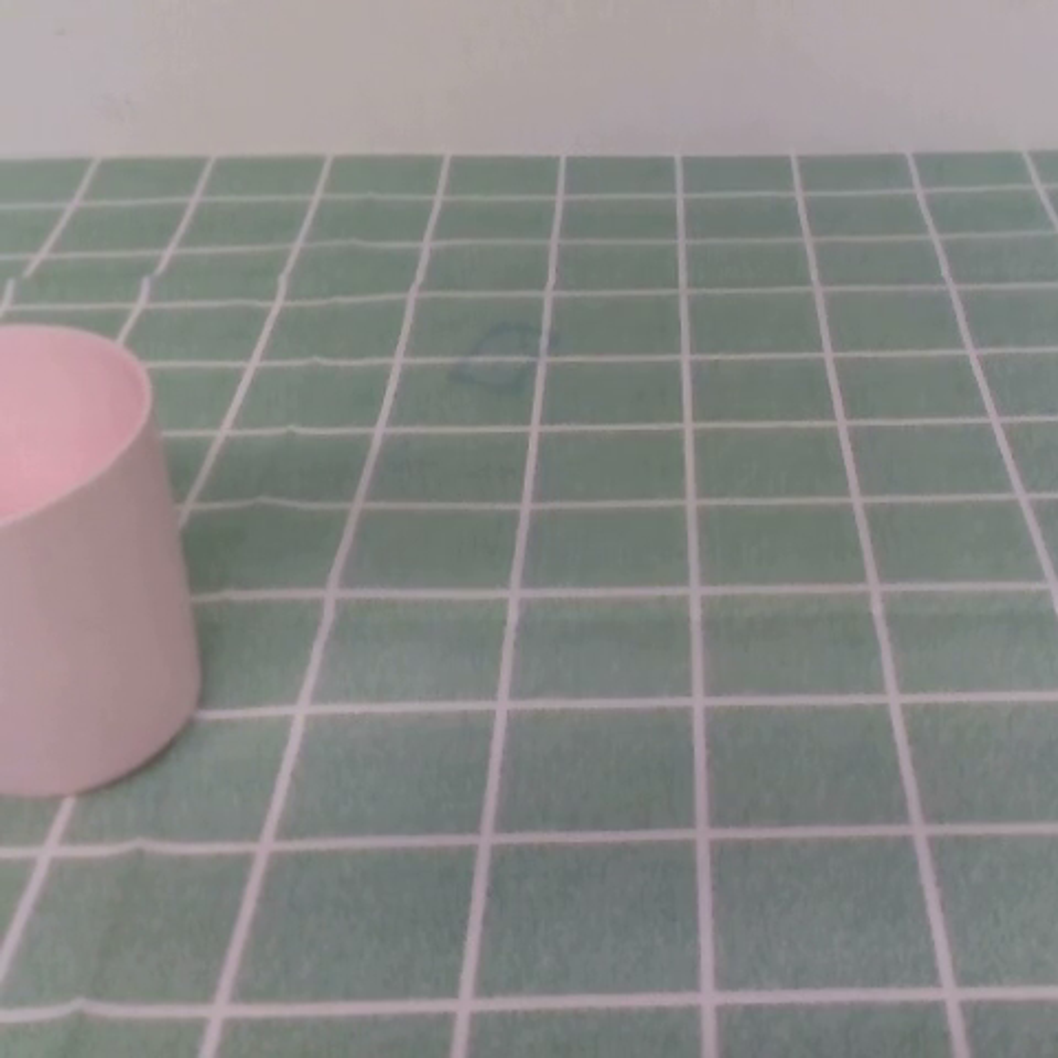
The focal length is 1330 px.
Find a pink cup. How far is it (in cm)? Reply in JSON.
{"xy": [78, 563], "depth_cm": 27.5}
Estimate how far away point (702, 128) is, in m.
0.601
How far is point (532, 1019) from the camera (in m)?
0.276
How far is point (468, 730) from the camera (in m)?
0.337
